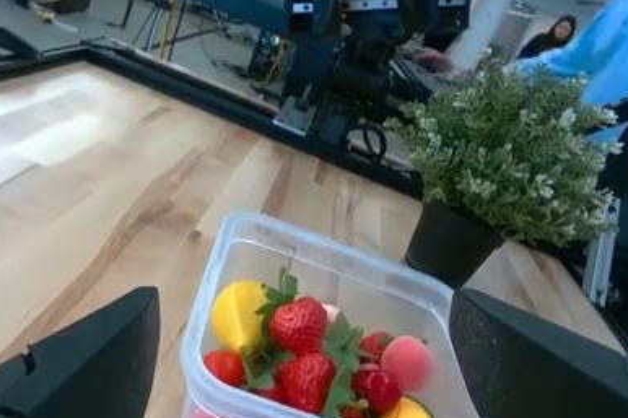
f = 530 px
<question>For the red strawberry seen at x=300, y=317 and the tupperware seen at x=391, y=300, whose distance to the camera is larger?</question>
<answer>the tupperware</answer>
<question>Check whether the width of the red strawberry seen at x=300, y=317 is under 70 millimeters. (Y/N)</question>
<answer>Y</answer>
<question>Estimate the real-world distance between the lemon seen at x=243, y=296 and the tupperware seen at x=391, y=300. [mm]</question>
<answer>115 millimeters</answer>
